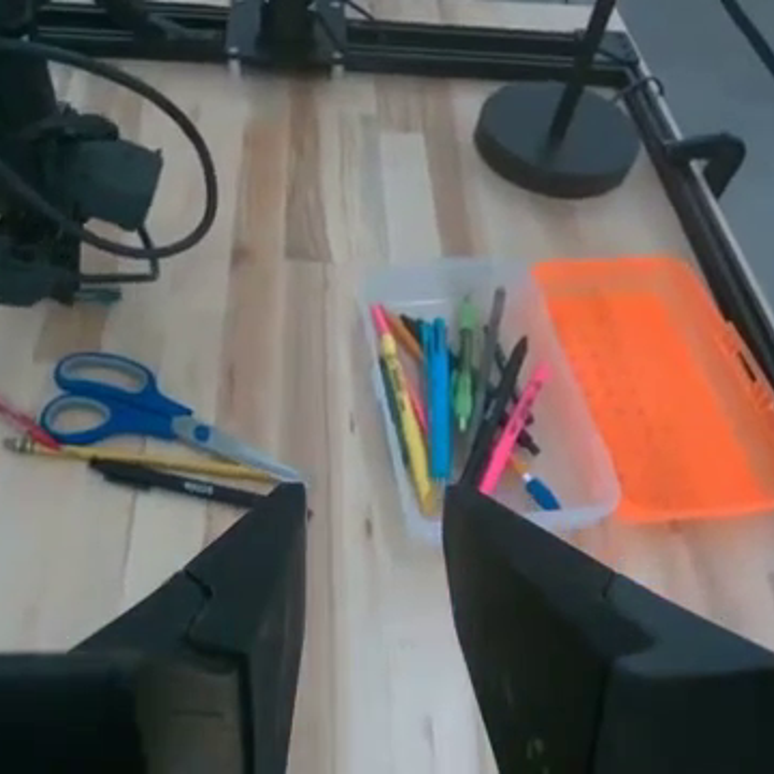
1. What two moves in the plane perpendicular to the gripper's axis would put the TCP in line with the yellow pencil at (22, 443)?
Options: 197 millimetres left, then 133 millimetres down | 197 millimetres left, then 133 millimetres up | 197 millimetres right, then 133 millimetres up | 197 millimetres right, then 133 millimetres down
197 millimetres left, then 133 millimetres down
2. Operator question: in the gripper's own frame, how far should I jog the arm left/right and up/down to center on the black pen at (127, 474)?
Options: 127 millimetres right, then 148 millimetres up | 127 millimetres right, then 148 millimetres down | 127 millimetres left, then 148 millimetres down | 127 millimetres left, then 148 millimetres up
127 millimetres left, then 148 millimetres down
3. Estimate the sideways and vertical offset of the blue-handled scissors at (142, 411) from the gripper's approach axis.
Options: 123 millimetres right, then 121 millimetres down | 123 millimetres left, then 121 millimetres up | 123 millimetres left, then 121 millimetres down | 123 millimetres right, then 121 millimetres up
123 millimetres left, then 121 millimetres down
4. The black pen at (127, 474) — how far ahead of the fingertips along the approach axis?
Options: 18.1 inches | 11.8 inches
11.8 inches
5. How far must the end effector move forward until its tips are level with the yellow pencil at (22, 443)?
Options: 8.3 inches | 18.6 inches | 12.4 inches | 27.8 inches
12.4 inches
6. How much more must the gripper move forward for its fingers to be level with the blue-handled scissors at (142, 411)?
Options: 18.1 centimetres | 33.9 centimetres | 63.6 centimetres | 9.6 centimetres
33.9 centimetres
